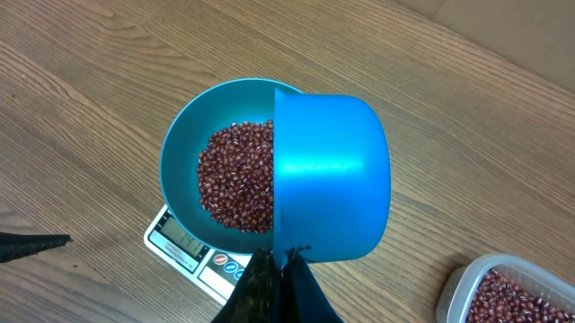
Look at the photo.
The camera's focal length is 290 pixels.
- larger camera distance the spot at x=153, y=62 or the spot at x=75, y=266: the spot at x=153, y=62
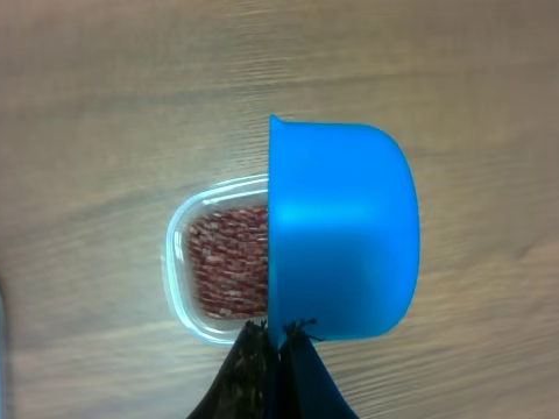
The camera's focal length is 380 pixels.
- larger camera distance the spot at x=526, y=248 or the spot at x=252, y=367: the spot at x=526, y=248
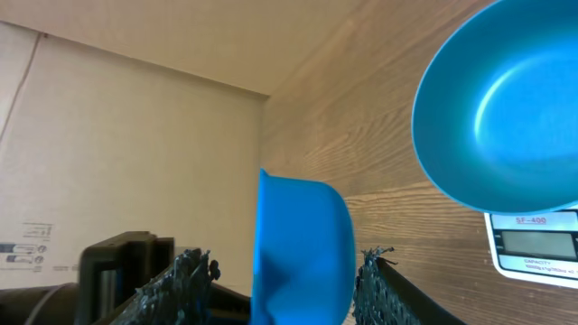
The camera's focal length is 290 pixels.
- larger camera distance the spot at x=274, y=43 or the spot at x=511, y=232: the spot at x=274, y=43
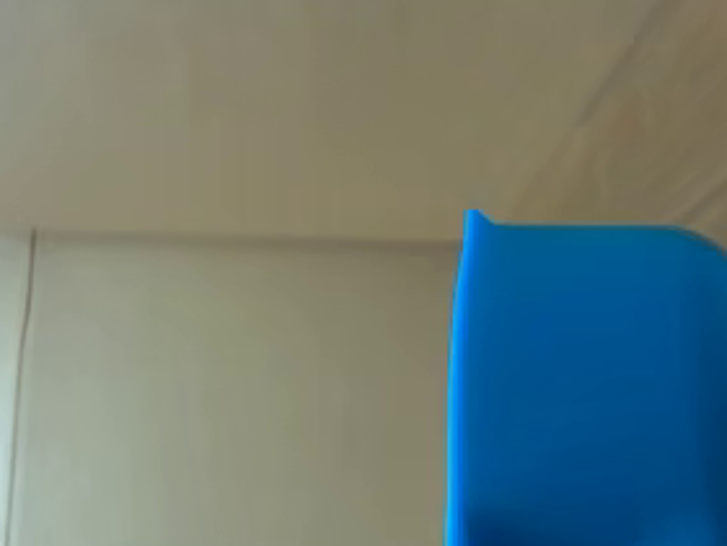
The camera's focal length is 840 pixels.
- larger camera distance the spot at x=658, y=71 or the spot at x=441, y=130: the spot at x=441, y=130
